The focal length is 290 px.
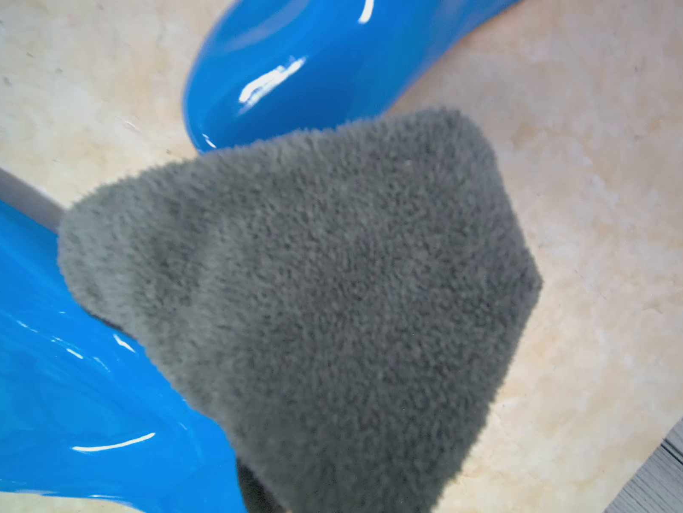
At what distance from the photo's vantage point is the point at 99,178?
0.183 meters

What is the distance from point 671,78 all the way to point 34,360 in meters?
0.479

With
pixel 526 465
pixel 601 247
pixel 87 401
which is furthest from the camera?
pixel 526 465

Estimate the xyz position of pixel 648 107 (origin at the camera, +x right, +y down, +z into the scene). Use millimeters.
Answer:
(232, -105, 209)

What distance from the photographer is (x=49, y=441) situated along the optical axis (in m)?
0.204

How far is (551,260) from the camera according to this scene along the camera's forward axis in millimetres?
230

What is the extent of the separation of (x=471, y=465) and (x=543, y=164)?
0.268 m

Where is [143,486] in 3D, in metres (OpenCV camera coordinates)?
(-0.151, 0.164, 0.221)

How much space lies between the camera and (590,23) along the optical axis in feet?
0.626

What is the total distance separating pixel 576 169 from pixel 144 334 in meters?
0.280

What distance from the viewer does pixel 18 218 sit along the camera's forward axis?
178 millimetres

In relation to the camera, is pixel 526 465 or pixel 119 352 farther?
pixel 526 465

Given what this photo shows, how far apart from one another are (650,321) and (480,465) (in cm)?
21.0

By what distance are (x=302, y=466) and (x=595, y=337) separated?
315 millimetres

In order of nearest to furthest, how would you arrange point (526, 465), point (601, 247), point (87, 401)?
1. point (87, 401)
2. point (601, 247)
3. point (526, 465)

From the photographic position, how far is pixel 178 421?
213 millimetres

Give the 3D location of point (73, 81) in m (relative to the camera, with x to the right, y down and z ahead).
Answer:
(-0.147, -0.090, 0.171)

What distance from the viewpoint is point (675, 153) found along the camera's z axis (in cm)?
22.0

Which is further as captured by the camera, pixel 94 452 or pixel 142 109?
pixel 94 452

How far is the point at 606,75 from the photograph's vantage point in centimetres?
20.0

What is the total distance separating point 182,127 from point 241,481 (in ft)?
0.590

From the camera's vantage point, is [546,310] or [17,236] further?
[546,310]

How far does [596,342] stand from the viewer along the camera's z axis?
0.256 meters
